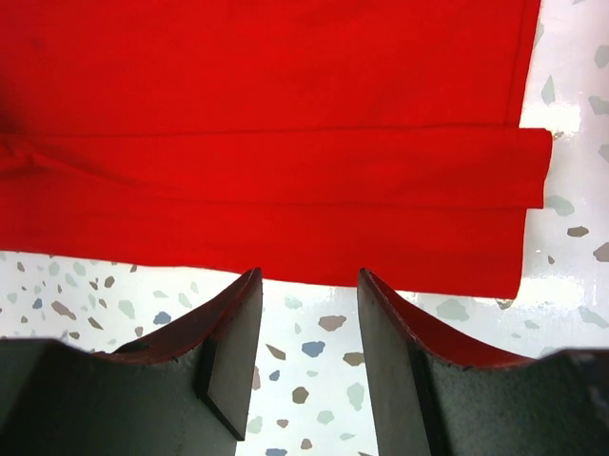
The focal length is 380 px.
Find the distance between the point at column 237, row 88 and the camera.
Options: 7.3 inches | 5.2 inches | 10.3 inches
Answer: 10.3 inches
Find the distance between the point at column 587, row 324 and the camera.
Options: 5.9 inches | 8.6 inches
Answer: 8.6 inches
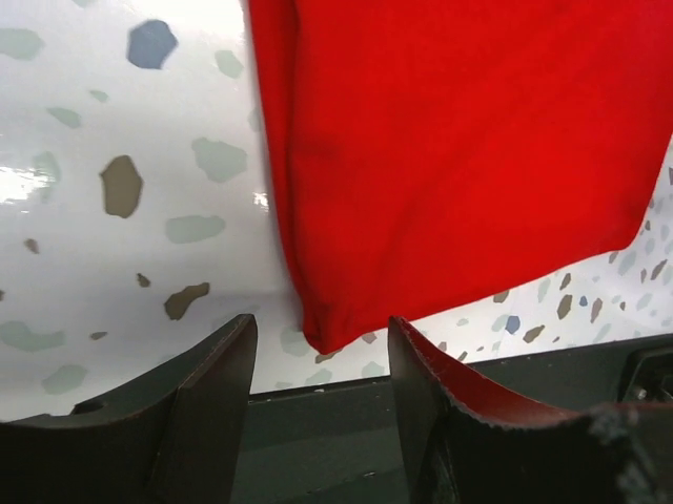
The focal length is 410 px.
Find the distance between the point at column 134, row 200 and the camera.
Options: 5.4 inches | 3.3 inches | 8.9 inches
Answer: 5.4 inches
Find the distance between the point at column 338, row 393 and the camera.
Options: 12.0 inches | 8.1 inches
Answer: 8.1 inches
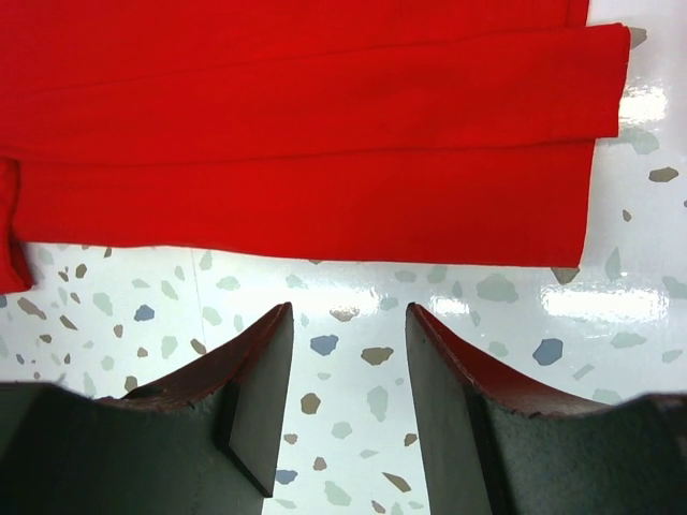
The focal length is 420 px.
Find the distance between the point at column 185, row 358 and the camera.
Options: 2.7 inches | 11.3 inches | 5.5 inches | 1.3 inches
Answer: 11.3 inches
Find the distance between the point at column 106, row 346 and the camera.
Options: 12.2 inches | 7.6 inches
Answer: 12.2 inches
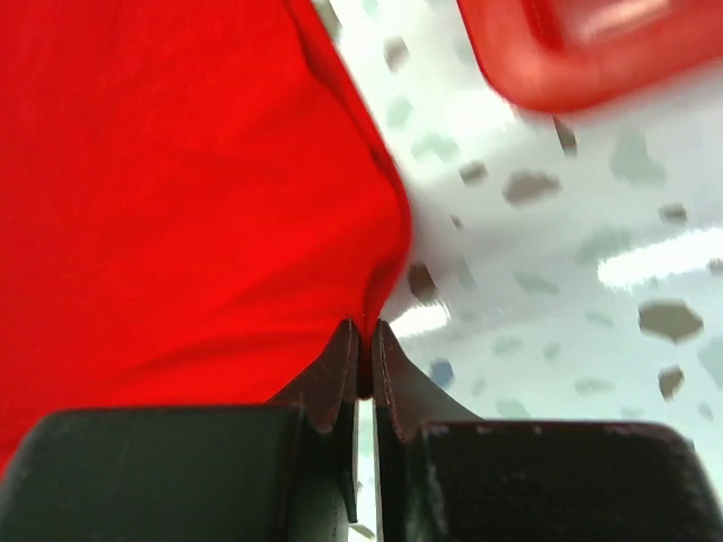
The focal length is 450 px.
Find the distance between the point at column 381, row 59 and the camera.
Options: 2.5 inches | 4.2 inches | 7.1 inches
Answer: 7.1 inches
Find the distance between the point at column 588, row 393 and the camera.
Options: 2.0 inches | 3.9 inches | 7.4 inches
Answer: 7.4 inches
